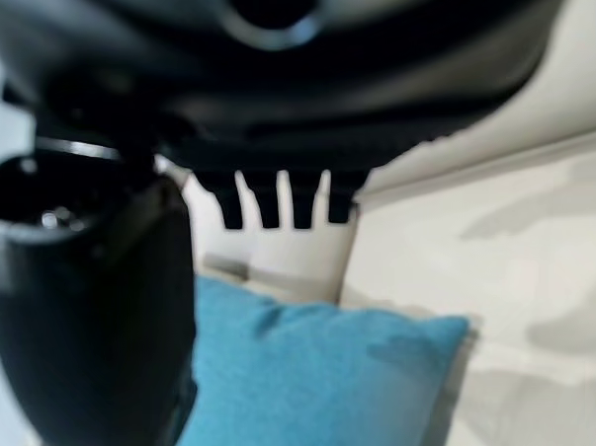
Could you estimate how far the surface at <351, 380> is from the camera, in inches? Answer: 10.0 in
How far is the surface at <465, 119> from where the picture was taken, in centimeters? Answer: 6.9 cm
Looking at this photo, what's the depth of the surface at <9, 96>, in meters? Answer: 0.059 m
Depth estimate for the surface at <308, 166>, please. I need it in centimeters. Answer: 8.4 cm
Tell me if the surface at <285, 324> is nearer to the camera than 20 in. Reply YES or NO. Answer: YES
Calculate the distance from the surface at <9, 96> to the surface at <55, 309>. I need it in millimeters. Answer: 43 mm
